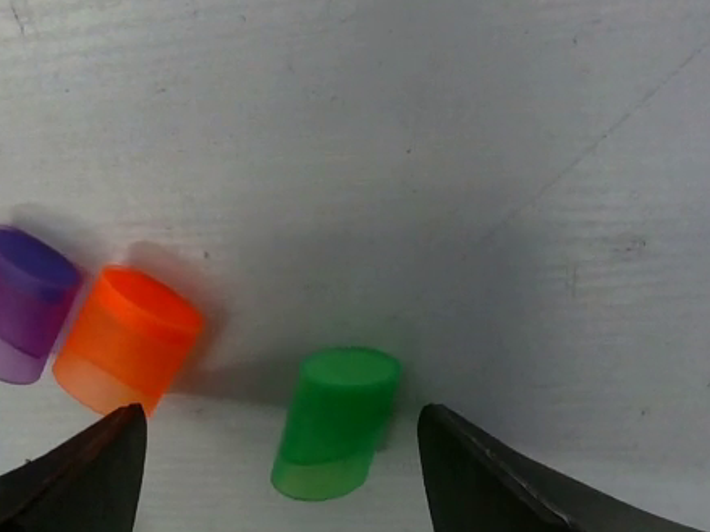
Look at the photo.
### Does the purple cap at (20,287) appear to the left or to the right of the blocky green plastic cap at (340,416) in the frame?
left

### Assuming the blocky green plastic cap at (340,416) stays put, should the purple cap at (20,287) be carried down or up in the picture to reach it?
down

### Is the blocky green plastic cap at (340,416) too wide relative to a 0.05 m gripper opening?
No.

